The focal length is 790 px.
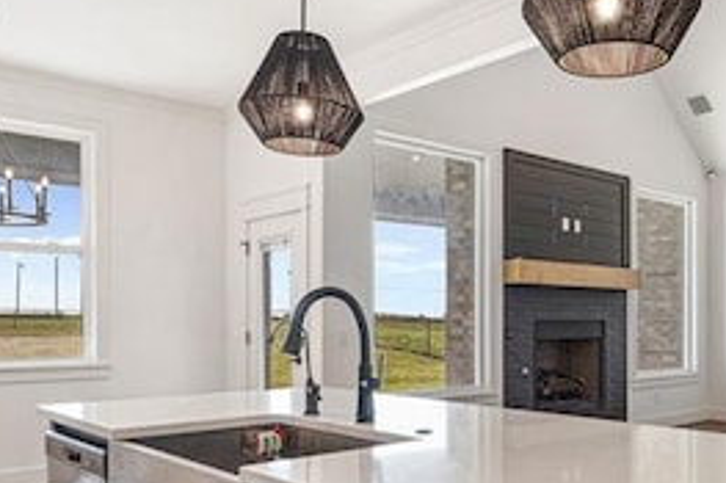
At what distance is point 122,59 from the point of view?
5.70 metres

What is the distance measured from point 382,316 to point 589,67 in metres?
4.03

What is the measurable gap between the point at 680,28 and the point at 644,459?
3.12ft

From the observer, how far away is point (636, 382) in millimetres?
7393

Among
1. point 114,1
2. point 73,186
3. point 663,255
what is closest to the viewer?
point 114,1

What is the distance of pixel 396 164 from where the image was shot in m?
6.00

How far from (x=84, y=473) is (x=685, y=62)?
654cm

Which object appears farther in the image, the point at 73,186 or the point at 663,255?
the point at 663,255

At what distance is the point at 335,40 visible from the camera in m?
5.29

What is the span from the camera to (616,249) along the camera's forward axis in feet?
23.9

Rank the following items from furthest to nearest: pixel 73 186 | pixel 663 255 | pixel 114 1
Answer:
pixel 663 255 > pixel 73 186 > pixel 114 1

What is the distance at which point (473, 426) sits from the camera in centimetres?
215

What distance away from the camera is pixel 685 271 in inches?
322

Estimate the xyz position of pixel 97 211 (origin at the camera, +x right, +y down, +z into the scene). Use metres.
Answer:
(-1.75, -0.17, 6.24)

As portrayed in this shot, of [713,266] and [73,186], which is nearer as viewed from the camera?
[73,186]

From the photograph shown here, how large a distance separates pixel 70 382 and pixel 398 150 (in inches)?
110

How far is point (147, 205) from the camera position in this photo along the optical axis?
21.1ft

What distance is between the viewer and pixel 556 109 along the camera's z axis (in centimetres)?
687

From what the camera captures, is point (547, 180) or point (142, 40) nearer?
point (142, 40)

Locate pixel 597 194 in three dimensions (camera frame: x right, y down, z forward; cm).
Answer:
(219, -45, 713)

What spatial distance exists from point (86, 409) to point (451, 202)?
397 cm

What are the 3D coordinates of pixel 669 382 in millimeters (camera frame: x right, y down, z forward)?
(3209, 1469, 7706)

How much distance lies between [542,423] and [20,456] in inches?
184
